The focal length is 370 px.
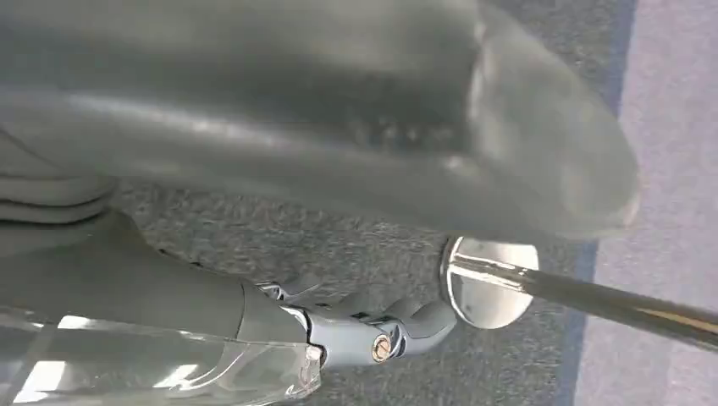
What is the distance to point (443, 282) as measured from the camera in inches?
35.94
